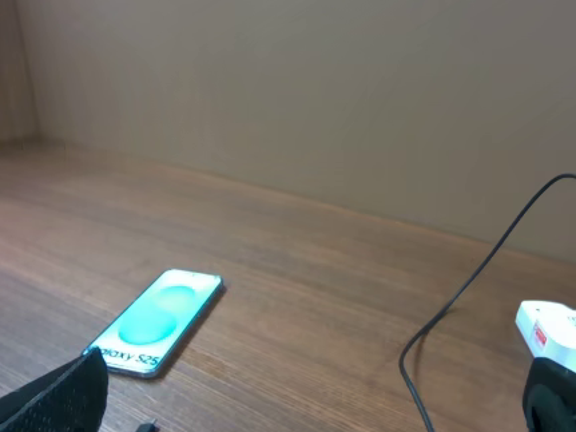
Give me the range from the camera to the phone seen at (138, 341). Use meters. Digits only. Answer: 0.367
To center the gripper on the phone seen at (138, 341), go left or right? Answer: left
